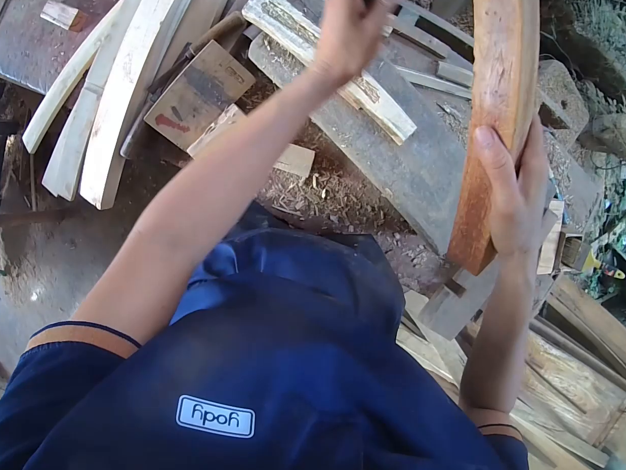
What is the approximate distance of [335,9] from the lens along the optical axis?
0.218 metres

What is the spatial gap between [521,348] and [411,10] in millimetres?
705

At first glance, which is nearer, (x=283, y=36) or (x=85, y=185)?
(x=283, y=36)

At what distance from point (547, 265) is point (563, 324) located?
0.706 metres

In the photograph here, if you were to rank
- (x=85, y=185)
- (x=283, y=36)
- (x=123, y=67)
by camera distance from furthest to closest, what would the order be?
1. (x=85, y=185)
2. (x=123, y=67)
3. (x=283, y=36)

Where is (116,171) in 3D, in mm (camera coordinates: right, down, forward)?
(-410, -131, 550)

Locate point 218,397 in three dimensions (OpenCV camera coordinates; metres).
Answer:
(-0.046, 0.081, 0.134)

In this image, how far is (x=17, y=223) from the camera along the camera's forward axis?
1.189 metres

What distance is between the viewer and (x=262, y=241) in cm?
36.8

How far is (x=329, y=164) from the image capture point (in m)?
0.584

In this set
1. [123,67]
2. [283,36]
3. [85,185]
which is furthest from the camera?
[85,185]

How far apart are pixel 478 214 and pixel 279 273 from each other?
212 mm

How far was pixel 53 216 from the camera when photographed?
3.998 ft

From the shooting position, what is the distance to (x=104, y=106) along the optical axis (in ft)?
1.657

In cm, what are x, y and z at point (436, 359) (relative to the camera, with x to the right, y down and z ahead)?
(47.0, 46.8, 104.4)

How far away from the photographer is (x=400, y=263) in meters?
0.637

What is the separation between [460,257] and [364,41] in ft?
0.698

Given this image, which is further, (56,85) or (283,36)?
(56,85)

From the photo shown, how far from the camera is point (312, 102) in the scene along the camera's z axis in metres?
0.259

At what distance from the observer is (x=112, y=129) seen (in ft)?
1.665

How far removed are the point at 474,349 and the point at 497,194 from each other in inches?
7.74

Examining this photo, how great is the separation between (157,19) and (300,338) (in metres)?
0.590
